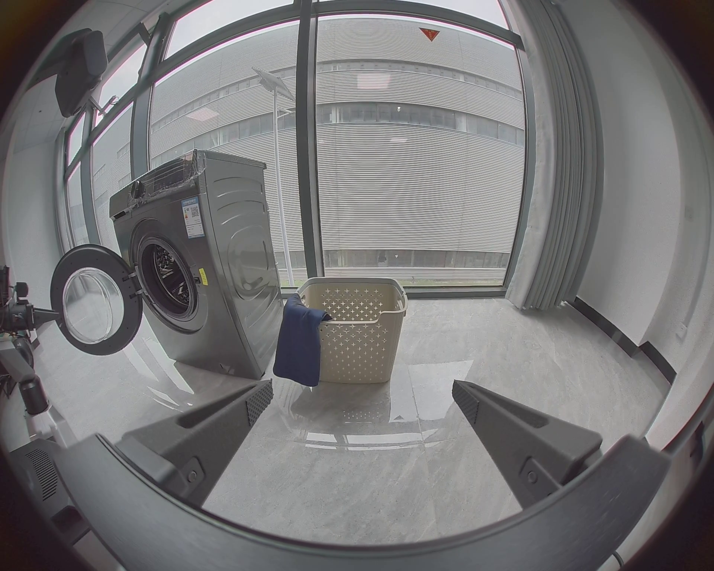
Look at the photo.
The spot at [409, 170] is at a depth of 1.04 metres.
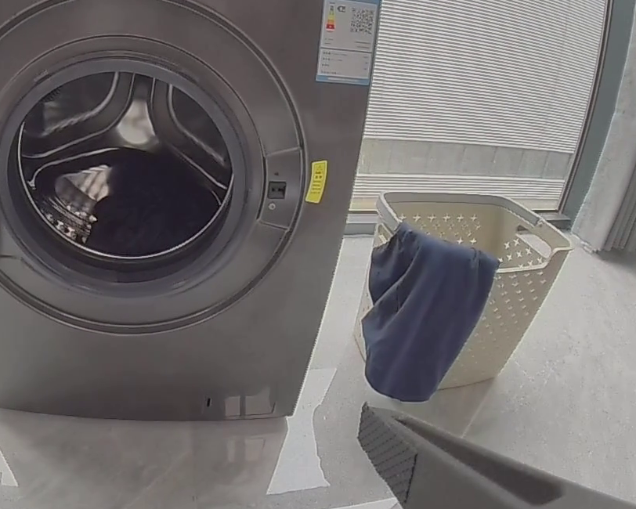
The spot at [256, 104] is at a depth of 0.44 metres.
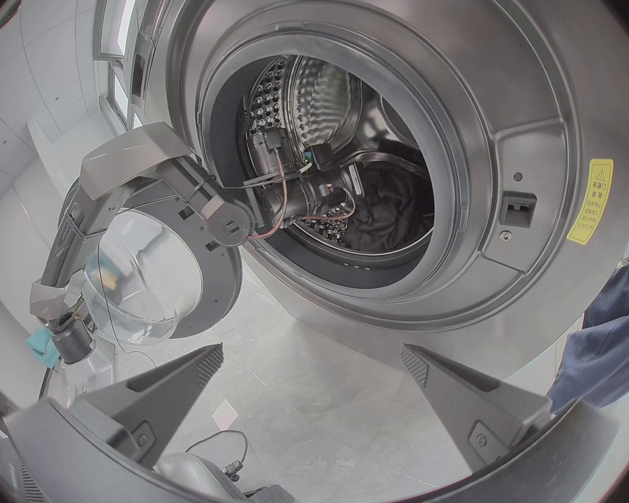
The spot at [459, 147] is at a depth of 0.08 metres.
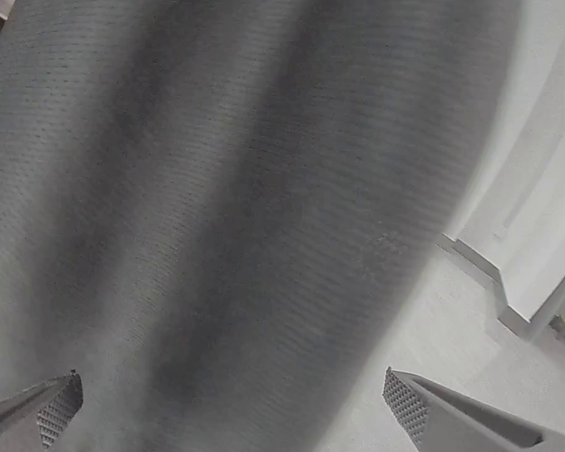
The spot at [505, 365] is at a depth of 1.08 metres.
